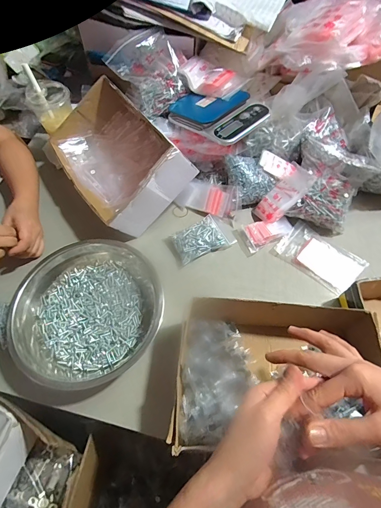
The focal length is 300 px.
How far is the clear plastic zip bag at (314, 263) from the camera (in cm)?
58.8
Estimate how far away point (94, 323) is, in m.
0.490
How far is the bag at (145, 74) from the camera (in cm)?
68.3
